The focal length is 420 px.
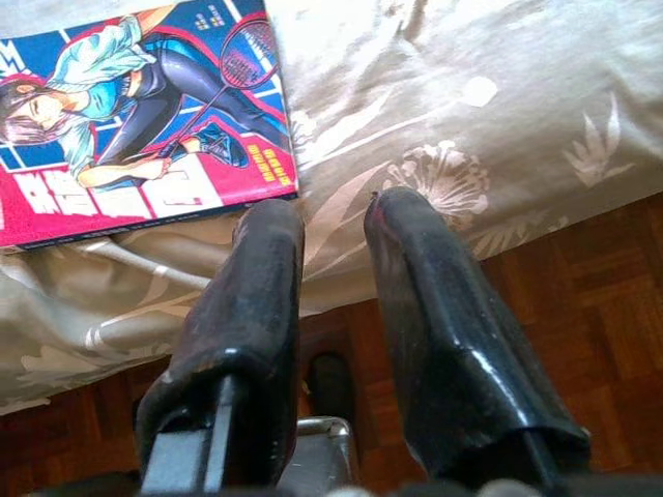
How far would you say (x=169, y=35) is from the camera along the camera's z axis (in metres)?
0.27

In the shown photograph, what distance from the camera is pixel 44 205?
0.838ft

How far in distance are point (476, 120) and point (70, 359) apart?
12.56 inches

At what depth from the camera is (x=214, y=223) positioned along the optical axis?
0.863ft

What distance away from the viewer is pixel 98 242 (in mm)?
259

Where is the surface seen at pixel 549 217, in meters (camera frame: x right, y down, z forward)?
(0.169, -0.020, 0.316)

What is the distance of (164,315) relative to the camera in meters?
0.28

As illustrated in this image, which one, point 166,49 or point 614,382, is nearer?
point 166,49

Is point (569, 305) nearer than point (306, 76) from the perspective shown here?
No

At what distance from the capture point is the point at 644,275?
0.80 meters

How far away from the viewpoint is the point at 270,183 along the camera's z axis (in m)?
0.26

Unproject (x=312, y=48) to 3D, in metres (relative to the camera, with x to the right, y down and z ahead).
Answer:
(-0.013, -0.134, 0.280)

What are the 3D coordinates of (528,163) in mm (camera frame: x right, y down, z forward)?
(136, -56, 282)

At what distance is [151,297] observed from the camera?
0.888 feet

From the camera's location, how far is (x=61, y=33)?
0.27 m

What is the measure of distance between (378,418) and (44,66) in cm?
71.2

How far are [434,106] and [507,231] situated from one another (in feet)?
0.36

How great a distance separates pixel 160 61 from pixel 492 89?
0.22 metres

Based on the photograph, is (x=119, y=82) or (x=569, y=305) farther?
(x=569, y=305)

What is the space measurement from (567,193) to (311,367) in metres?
0.57

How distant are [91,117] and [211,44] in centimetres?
9.1
